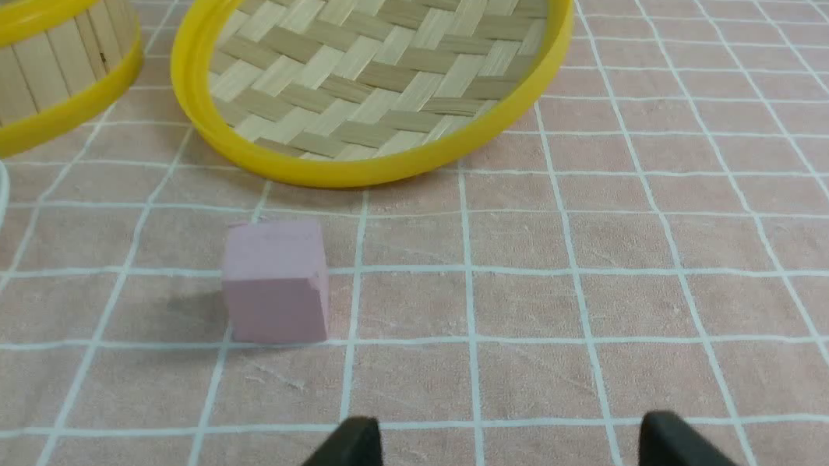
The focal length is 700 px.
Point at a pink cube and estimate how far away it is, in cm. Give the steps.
Location: (273, 254)
Edge pixels: (272, 221), (279, 343)
Apparent size = sqrt((279 - 272)^2 + (343 - 221)^2) = 122 px
Real size: about 4.7 cm
Distance from the camera = focal length * real size / apparent size = 700 * 4.7 / 122 = 27.0 cm
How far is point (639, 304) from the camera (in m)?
0.301
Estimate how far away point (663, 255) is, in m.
0.326
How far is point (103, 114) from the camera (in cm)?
38.9
